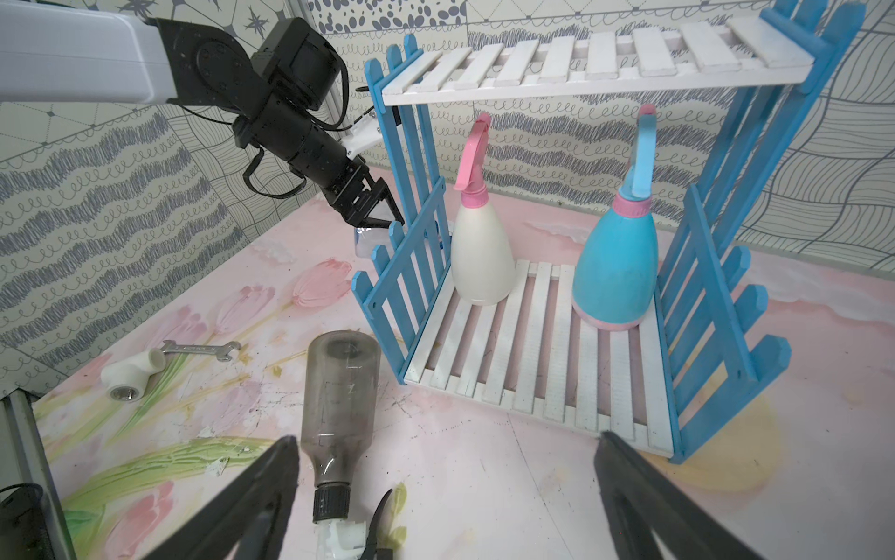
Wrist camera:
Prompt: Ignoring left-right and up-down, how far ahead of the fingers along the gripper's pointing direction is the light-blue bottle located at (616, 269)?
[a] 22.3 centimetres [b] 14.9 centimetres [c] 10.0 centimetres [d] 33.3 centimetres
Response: a

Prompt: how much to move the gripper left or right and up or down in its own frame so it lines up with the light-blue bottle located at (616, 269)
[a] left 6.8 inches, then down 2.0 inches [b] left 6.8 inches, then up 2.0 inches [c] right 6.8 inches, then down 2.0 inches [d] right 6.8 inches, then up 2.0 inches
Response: c

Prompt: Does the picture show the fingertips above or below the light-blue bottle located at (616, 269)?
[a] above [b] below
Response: b

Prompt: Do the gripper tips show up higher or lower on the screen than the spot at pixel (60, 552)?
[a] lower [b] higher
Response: b

